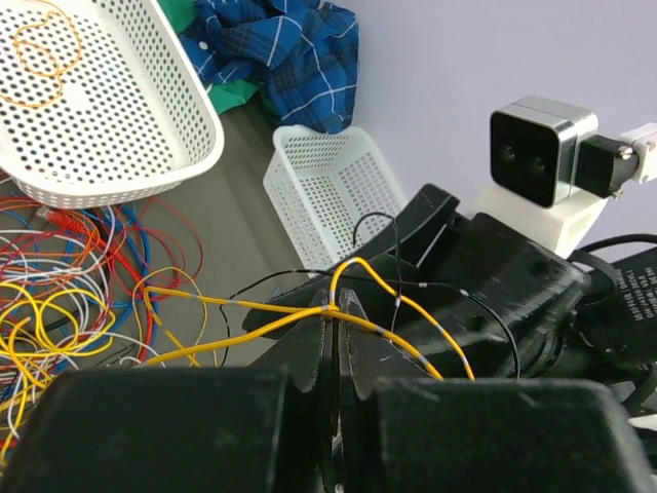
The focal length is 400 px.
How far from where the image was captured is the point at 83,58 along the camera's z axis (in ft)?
1.74

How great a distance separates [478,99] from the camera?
64.5 centimetres

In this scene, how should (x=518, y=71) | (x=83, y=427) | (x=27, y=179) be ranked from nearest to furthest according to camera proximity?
(x=83, y=427) < (x=27, y=179) < (x=518, y=71)

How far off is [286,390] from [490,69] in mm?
699

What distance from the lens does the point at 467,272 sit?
18.8 centimetres

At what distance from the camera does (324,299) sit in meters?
0.13

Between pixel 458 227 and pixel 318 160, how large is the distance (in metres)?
0.58

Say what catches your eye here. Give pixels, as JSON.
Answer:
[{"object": "yellow wire", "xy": [320, 306]}]

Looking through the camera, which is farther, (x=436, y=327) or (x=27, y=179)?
(x=27, y=179)

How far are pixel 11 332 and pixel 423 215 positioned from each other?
1.290 ft

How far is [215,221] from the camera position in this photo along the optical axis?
23.25 inches

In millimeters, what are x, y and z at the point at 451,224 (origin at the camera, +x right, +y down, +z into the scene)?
(60, -12, 207)

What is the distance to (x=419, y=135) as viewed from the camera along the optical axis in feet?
2.38

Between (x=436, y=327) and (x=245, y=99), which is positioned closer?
(x=436, y=327)

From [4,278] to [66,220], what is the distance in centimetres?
8.2

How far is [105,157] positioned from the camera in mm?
492

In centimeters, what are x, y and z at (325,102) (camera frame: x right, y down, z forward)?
(-1.3, -23.8, 65.6)

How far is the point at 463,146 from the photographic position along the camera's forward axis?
2.245 ft
